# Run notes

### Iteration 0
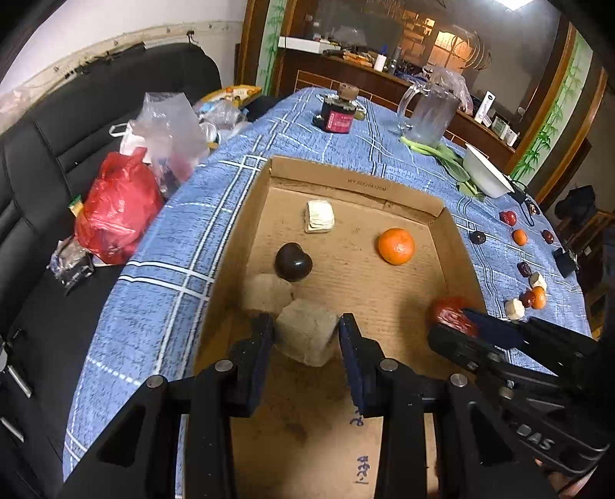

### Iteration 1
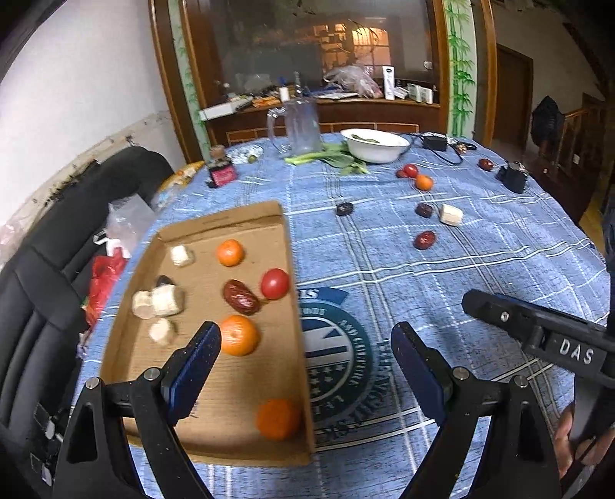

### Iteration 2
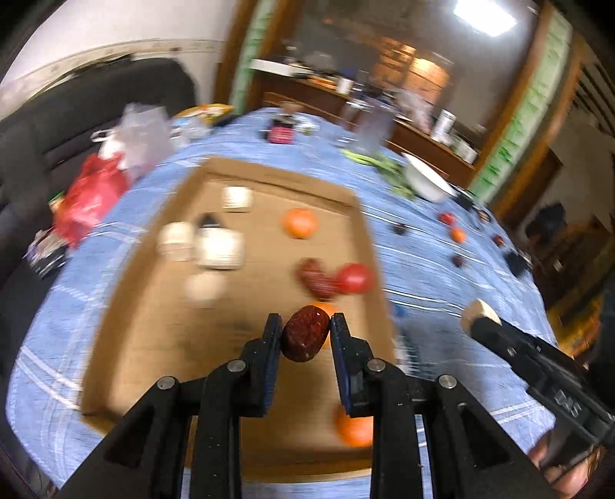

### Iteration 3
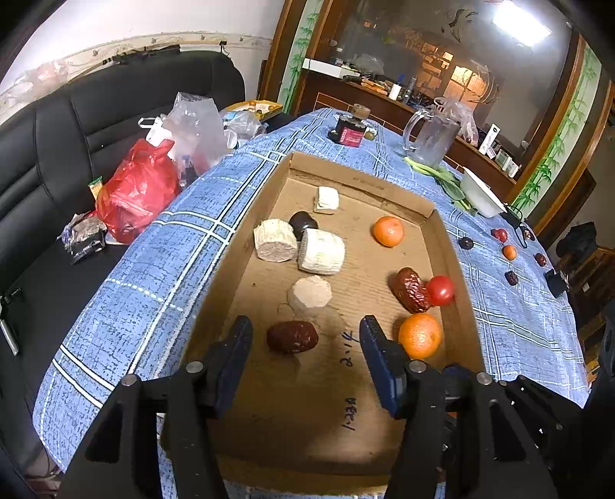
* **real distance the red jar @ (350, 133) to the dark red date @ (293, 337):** 39.2 centimetres
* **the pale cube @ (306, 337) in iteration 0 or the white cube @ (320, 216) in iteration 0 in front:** The pale cube
